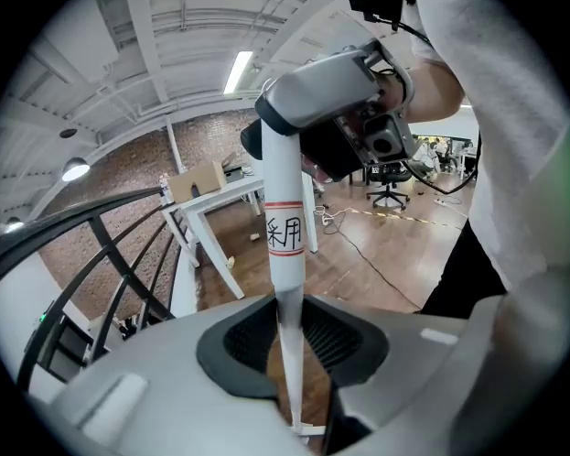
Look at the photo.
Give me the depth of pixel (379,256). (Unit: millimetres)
986 millimetres.
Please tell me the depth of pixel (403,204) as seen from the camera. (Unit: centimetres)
148.2 centimetres.
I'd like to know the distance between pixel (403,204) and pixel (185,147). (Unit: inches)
168.8 inches.
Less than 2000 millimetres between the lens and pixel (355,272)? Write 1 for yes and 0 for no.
1
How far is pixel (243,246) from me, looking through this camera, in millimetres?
1593 millimetres.
